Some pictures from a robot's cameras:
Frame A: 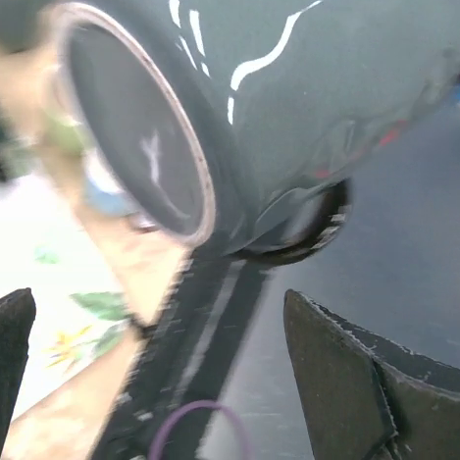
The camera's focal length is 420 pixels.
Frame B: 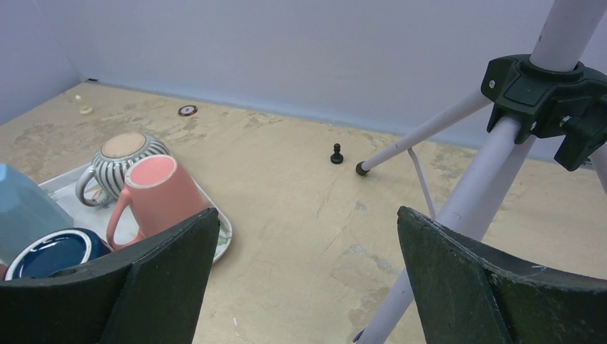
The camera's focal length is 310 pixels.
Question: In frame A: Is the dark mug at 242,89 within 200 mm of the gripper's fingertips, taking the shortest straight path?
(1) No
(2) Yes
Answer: 2

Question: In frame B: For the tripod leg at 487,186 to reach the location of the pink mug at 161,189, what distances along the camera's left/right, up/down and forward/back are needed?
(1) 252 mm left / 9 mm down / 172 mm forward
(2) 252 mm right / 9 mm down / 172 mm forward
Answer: 1

